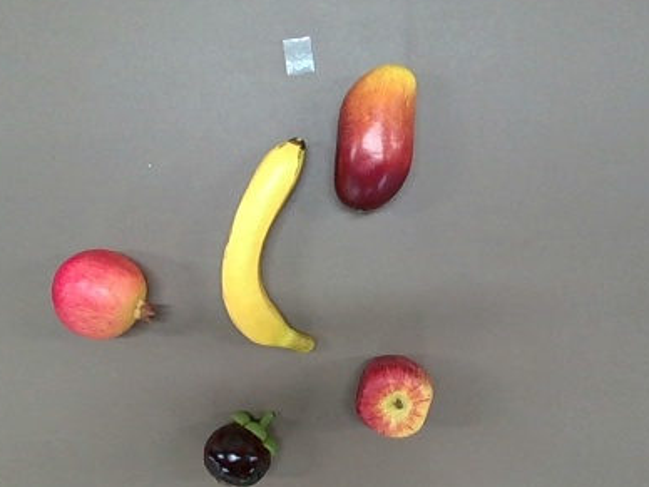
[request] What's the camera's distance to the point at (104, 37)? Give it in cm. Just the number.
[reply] 56.6
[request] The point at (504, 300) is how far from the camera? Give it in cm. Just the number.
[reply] 59.9
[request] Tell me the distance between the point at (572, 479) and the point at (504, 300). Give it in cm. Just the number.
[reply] 19.6
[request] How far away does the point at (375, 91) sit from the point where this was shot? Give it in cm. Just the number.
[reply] 52.8
